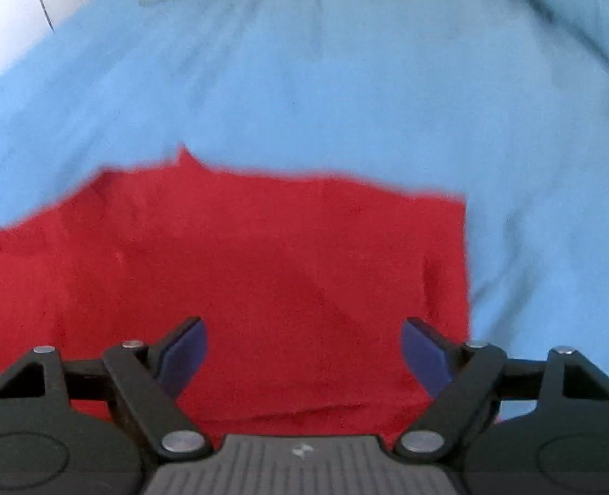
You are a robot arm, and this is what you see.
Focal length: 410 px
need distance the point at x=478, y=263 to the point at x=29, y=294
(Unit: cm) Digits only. 30.1
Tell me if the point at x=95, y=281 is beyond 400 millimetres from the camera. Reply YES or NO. NO
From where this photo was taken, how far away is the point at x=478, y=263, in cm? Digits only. 21.9
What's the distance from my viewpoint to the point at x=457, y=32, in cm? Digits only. 46.5
